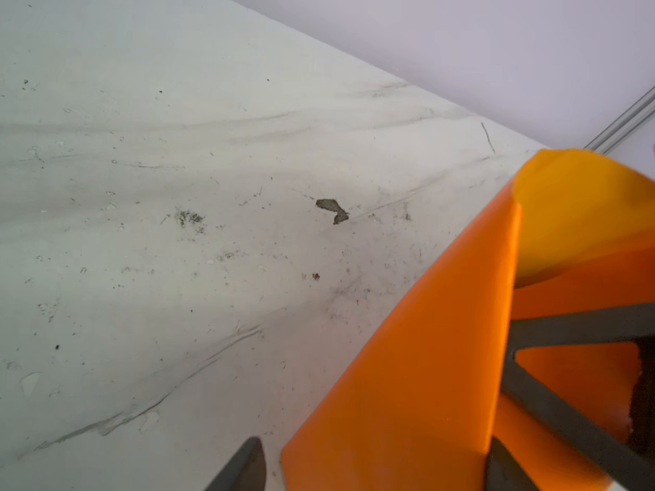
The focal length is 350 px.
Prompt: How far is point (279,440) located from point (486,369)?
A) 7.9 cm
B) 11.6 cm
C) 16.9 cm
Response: C

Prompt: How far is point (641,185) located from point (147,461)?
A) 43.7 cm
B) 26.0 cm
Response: B

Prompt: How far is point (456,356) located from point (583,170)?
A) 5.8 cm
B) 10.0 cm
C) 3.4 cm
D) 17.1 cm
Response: B

